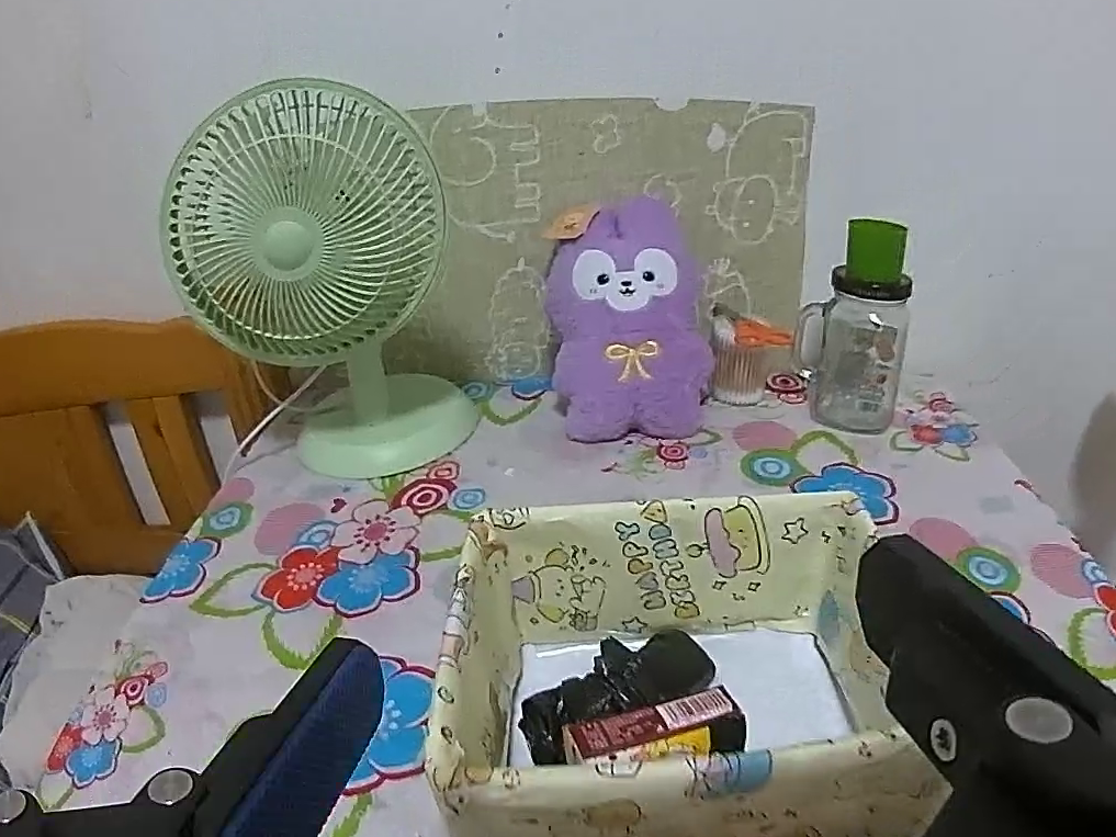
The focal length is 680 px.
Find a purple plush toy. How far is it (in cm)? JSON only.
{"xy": [630, 365], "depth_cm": 55.0}
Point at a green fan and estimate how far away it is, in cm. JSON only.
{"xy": [301, 222], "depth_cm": 37.5}
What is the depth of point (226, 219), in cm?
36.7
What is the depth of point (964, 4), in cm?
52.2
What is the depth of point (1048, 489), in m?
0.829
